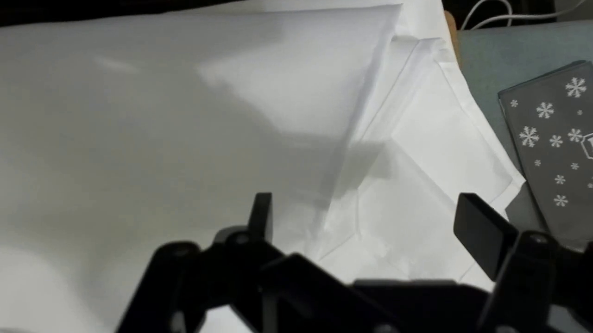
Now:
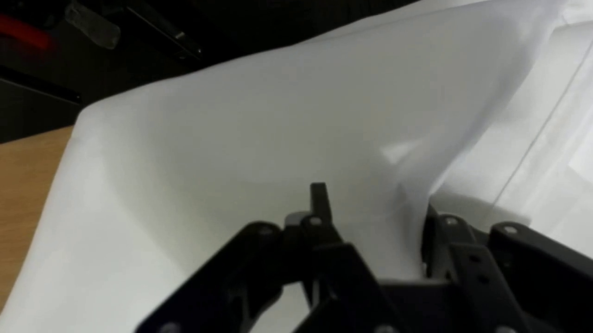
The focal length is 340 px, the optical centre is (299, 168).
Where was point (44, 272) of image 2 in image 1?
out of view
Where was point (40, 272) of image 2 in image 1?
out of view
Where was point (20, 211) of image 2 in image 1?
out of view
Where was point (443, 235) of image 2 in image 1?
on the gripper
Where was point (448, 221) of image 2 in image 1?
on the gripper
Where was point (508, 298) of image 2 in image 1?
on the gripper
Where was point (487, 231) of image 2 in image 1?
on the gripper
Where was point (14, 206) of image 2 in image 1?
out of view
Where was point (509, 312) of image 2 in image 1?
on the gripper
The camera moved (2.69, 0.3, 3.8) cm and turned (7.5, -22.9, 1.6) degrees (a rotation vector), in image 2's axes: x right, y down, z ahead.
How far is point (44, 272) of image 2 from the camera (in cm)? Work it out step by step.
In image 1: out of view, so can't triangulate
Depth by eye ~ 21.8 cm
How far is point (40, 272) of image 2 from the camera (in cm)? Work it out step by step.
In image 1: out of view, so can't triangulate
Depth by eye ~ 21.9 cm
